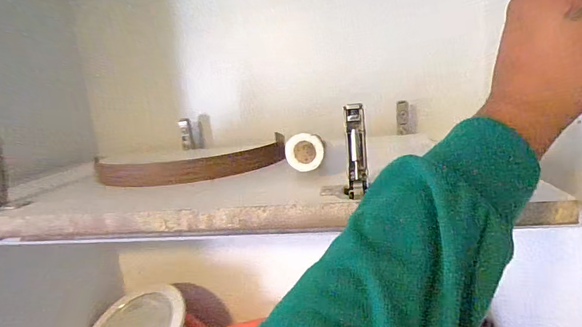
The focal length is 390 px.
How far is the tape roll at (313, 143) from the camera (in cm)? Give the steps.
Opposite edges: (284, 152), (324, 152)
Real size ≈ 3.5 cm
Apparent size = 324 − 284 = 40 px
Depth = focal length × real size / apparent size = 390 × 3.5 / 40 = 34.1 cm
